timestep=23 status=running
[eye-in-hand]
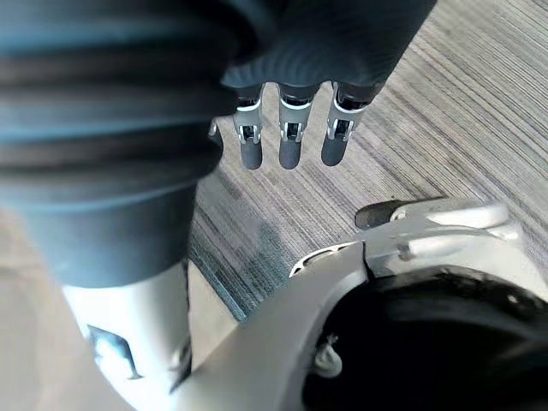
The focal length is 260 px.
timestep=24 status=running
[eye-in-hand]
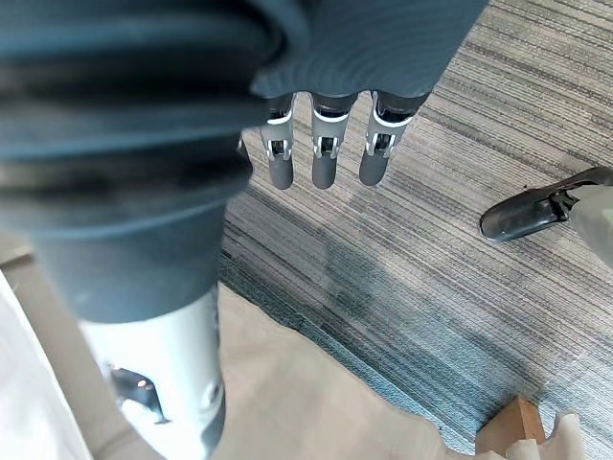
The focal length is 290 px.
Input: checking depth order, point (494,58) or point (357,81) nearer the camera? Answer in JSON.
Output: {"estimate": "point (357,81)"}
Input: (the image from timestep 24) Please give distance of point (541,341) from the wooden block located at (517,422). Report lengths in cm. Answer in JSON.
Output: {"estimate_cm": 15.6}
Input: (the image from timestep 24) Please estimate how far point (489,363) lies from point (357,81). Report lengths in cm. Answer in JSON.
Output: {"estimate_cm": 69.1}
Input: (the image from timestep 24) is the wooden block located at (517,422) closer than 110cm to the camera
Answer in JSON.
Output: {"estimate": true}
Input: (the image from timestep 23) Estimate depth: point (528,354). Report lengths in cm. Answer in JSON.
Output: {"estimate_cm": 12.3}
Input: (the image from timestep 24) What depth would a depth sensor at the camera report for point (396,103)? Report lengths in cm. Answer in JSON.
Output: {"estimate_cm": 10.7}
